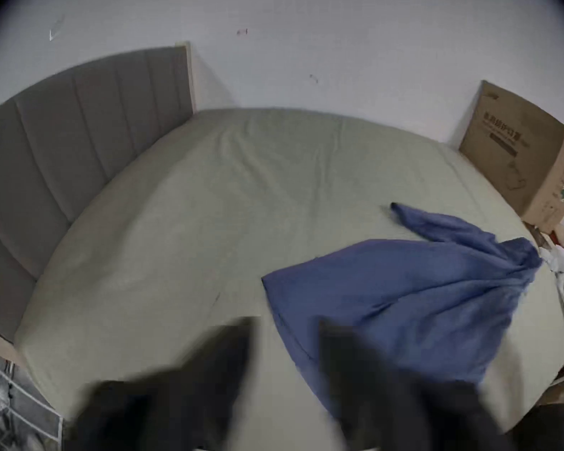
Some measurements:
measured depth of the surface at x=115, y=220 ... 31.5cm
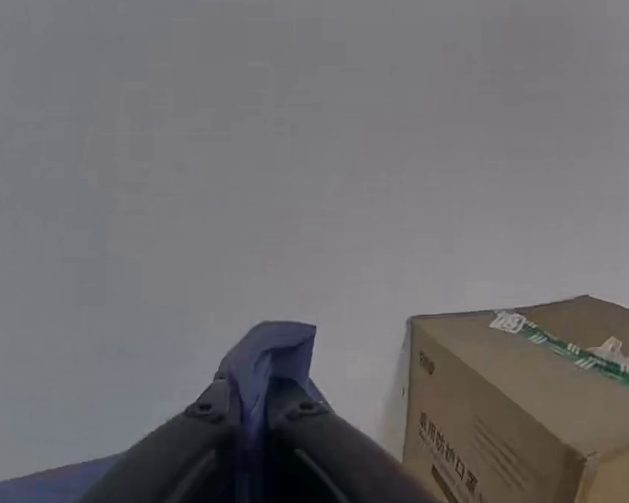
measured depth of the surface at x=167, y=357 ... 91.0cm
